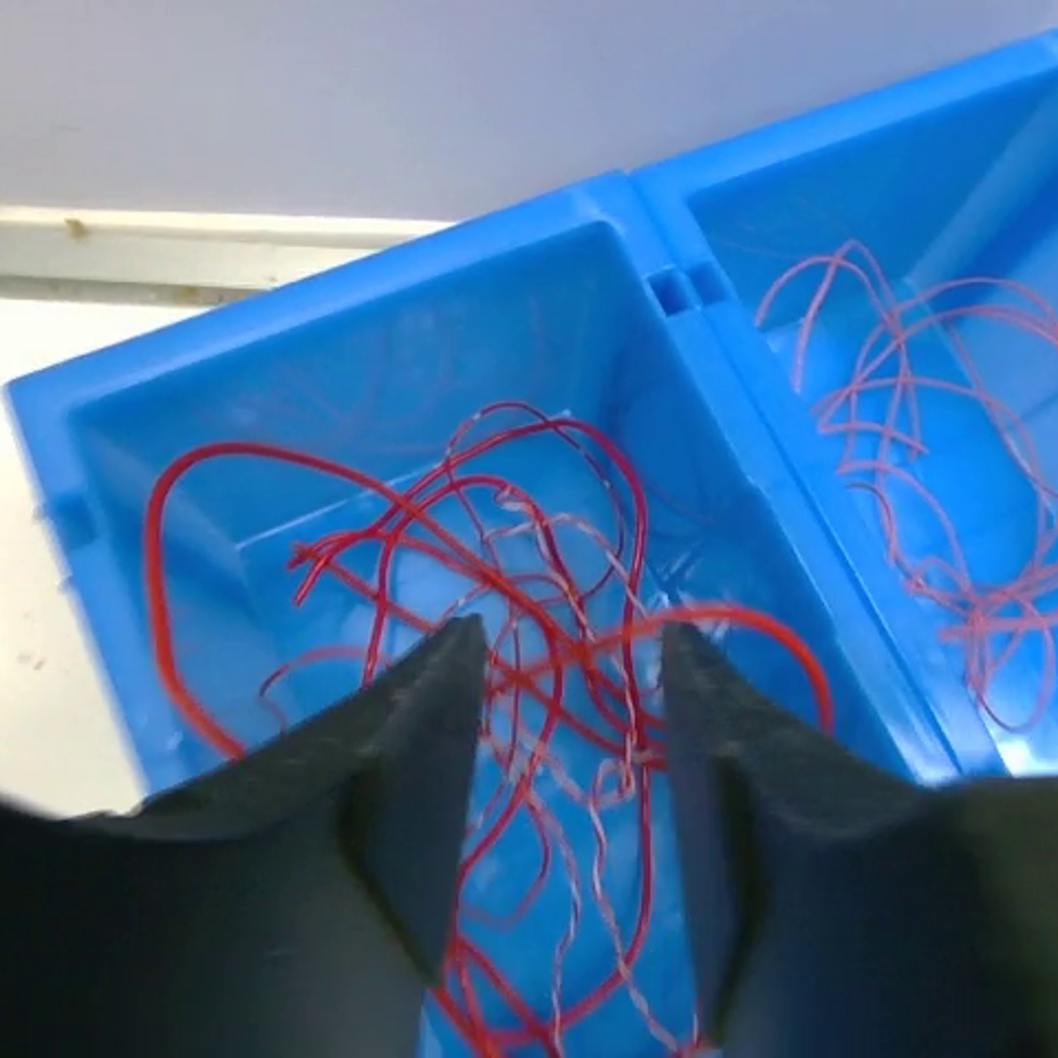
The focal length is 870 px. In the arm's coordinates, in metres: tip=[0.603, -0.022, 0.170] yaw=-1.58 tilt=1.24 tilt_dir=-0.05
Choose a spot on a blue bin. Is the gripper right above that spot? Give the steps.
Blue bin: pixel (1017, 164)
Where the gripper would land: (538, 739)
Offset right in the picture ~ 0.146 m
Offset up in the picture ~ 0.171 m
Picture right, in the arm's axes = (cos(yaw), sin(yaw)) = (cos(-1.58), sin(-1.58)) = (-0.009, -1.000)
Picture up, in the arm's axes = (-sin(yaw), cos(yaw)) = (1.000, -0.009)
Move = offset right * picture right + offset up * picture up = 0.146 * (-0.009, -1.000) + 0.171 * (1.000, -0.009) = (0.170, -0.148) m
Target = tip + move = (0.603, -0.022) + (0.170, -0.148) = (0.773, -0.170) m
Distance to move = sqrt(0.170**2 + (-0.148)**2) = 0.225 m
Lined up (within 0.02 m)? 0.225 >= 0.02, so no
